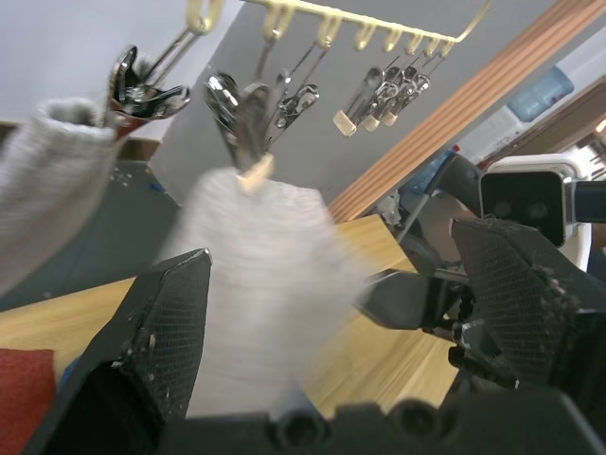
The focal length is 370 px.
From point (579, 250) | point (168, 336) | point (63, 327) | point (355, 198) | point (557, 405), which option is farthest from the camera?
point (355, 198)

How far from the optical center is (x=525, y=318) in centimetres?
7.5

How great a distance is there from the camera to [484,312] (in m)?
0.095

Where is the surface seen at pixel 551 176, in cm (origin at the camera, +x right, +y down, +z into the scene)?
(10.3, -2.2, 15.4)

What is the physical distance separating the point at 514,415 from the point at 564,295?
0.028m

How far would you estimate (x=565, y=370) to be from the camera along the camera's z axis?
0.066m

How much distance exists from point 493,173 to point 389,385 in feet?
1.184

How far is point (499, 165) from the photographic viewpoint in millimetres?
183

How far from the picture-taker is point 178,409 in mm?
75

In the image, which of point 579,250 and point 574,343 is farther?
point 579,250

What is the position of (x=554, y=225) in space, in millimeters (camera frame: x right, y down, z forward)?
(110, -2, 162)

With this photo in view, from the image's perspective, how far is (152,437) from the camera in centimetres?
6.7

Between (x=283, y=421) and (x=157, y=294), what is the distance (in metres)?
0.036

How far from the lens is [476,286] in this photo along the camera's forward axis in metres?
0.100

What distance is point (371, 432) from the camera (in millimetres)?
51

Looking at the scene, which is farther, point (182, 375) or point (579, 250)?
point (579, 250)

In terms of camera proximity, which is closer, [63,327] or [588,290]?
[588,290]

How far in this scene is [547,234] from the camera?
167 mm

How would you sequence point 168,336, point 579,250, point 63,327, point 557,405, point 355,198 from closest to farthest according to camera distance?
point 557,405 < point 168,336 < point 579,250 < point 63,327 < point 355,198

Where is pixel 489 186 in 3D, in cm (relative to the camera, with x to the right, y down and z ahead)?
(9.3, -2.1, 18.6)

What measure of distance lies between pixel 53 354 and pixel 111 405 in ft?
0.776

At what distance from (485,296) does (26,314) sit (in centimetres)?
29.1

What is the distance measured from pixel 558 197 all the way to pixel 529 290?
0.106 metres
